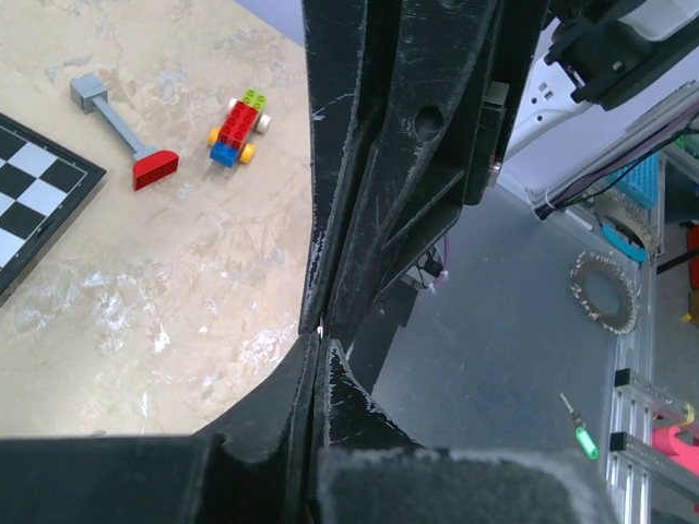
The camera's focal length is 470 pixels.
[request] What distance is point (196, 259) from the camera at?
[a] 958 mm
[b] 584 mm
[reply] [b]
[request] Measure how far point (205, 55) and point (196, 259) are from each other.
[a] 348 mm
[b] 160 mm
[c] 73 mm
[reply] [a]
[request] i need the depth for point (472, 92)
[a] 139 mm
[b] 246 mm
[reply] [a]
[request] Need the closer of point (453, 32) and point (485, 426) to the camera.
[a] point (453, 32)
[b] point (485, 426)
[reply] [a]
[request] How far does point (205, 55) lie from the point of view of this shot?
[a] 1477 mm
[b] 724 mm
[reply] [b]
